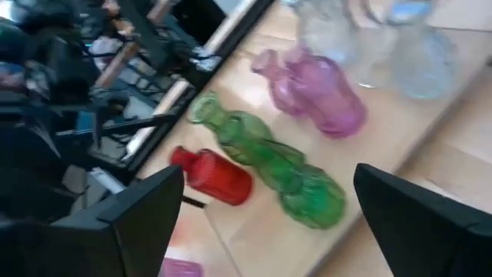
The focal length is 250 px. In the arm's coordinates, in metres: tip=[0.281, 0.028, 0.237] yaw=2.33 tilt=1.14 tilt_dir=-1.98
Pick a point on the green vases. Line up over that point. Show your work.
Green vases: at (308, 195)
Where the gripper would land: (394, 254)
Offset right in the picture: about -0.052 m
Offset up in the picture: about 0.057 m
Picture right, in the arm's axes = (cos(yaw), sin(yaw)) = (cos(2.33), sin(2.33)) = (-0.688, 0.725)
Picture up, in the arm's axes = (-sin(yaw), cos(yaw)) = (-0.725, -0.688)
Move = offset right * picture right + offset up * picture up = -0.052 * (-0.688, 0.725) + 0.057 * (-0.725, -0.688) = (-0.006, -0.077) m
Goal = tip + move = (0.281, 0.028) + (-0.006, -0.077) = (0.275, -0.049) m
Length of the move = sqrt((-0.006)^2 + (-0.077)^2) = 0.077 m
Lined up before the move (within 0.02 m)? 0.077 >= 0.02, so no
